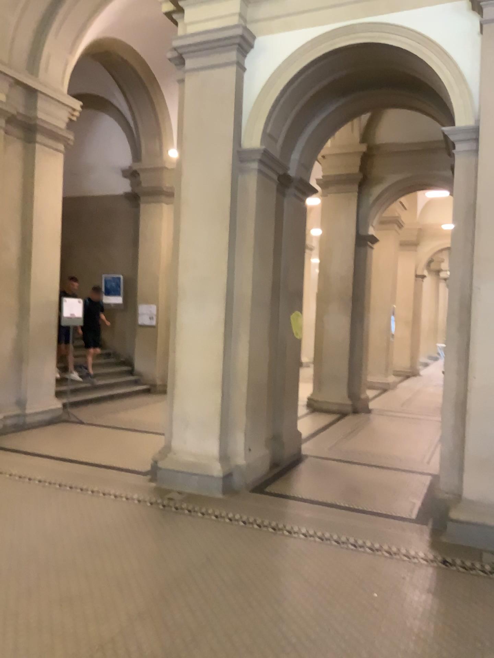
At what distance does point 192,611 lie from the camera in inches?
118

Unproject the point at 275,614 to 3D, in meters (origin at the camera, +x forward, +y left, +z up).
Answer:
(3.02, -0.16, -1.60)

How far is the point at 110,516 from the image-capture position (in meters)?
4.27

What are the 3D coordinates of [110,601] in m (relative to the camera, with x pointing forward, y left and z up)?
(3.06, 0.75, -1.55)

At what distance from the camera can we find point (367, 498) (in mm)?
4895

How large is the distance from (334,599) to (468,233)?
2893mm

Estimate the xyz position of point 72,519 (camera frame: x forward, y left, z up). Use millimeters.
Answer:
(4176, 1316, -1495)

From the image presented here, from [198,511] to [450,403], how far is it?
2.22 meters

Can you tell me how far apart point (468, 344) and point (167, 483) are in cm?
283

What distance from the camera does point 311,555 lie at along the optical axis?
377cm

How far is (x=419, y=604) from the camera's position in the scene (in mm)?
3180

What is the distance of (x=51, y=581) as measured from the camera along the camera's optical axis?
10.7ft

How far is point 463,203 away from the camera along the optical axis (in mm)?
4434

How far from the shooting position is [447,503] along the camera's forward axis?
432cm

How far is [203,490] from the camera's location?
4867mm
